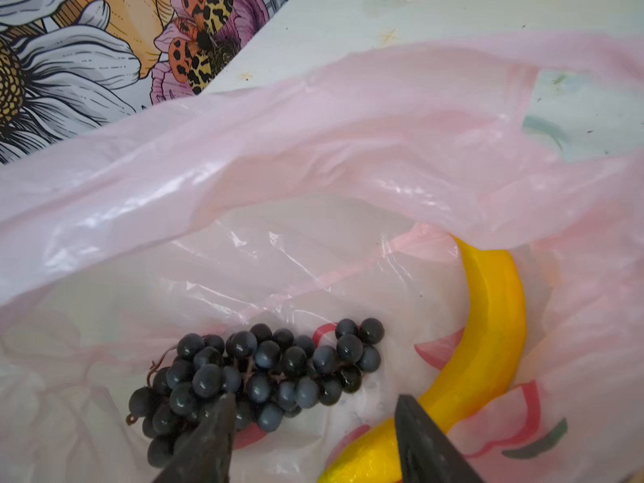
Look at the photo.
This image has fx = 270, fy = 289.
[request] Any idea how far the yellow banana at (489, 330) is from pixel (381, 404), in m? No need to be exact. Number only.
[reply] 0.07
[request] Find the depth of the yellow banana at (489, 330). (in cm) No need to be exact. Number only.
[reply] 14
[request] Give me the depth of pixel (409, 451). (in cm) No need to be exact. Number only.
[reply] 8
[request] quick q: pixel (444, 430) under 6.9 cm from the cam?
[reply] No.
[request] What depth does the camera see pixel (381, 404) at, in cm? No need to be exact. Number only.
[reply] 16
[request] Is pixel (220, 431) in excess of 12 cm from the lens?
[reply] No.
